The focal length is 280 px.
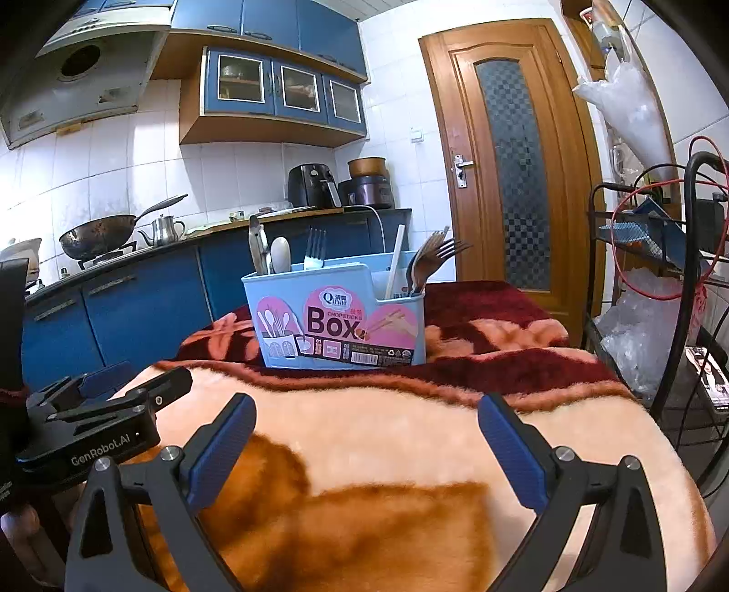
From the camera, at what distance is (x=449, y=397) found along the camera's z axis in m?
0.212

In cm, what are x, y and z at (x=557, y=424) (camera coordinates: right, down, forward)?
(13.6, 7.7, 15.3)

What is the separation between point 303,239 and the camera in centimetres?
101.7

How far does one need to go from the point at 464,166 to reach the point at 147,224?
1.529m

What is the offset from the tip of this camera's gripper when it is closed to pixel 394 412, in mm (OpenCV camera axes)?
(21, 38, 77)

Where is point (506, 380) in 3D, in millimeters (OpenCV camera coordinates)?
(122, 56, 217)

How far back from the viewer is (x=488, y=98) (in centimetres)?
100.2

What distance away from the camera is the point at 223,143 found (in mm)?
1106

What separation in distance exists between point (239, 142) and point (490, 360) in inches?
61.61

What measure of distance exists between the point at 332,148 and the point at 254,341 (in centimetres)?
179.4

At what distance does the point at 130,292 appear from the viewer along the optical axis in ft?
1.807

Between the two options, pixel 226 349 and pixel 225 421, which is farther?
pixel 226 349

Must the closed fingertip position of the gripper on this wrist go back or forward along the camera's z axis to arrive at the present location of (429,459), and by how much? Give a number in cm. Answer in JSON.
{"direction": "forward", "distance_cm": 2.6}

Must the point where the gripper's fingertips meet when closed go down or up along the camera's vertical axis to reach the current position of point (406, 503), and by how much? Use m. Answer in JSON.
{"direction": "down", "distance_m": 0.066}

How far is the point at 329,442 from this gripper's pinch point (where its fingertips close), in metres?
0.080

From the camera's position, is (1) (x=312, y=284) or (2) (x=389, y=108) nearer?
(1) (x=312, y=284)

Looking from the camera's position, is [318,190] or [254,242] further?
[318,190]

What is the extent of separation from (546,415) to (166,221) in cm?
130.7

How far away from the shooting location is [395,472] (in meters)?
0.150

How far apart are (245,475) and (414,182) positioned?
5.453ft

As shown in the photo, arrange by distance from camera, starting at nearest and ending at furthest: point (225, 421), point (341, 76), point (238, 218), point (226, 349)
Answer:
point (225, 421), point (226, 349), point (238, 218), point (341, 76)

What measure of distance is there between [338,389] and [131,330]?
0.688 m

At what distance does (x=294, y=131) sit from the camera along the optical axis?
1.241m

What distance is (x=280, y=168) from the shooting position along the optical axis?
1.417 metres

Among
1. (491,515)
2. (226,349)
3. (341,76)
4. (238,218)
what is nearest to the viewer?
(491,515)

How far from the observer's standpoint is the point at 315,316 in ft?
0.890

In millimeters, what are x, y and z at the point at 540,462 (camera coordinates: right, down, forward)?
(51, 43, 61)
